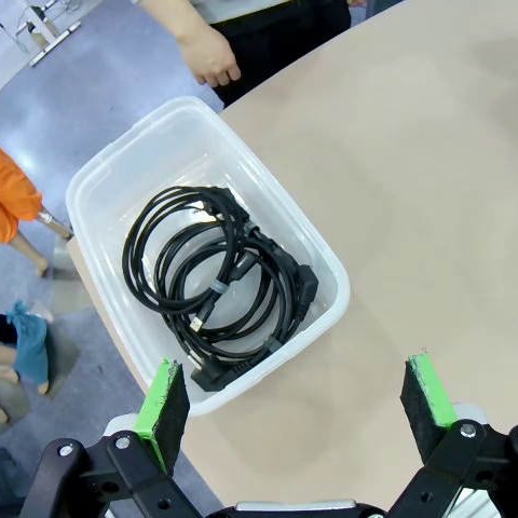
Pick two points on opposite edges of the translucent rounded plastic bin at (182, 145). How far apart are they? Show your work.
Actual span ≈ 21.2 cm
Opposite edges: (112, 319), (281, 188)
Span in the image = √((281 − 112)² + (319 − 188)²) = 214 px
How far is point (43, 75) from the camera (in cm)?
212.3
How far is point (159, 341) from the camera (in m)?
0.41
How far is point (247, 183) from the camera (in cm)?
48.2
